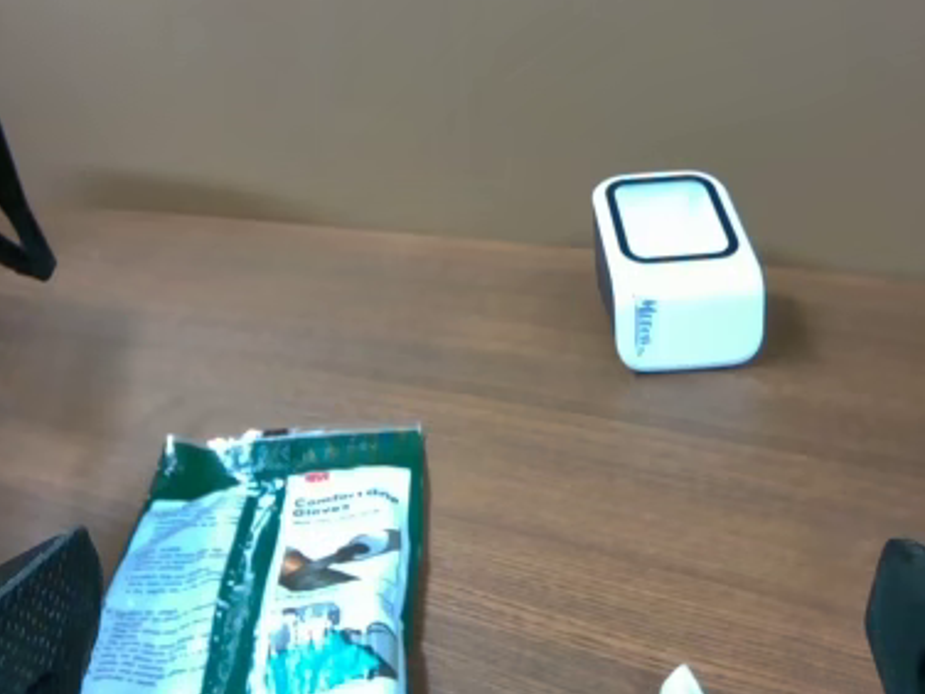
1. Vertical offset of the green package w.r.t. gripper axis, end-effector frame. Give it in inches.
6.9 inches down
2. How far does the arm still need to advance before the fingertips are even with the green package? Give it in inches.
approximately 6.0 inches
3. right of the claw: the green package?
no
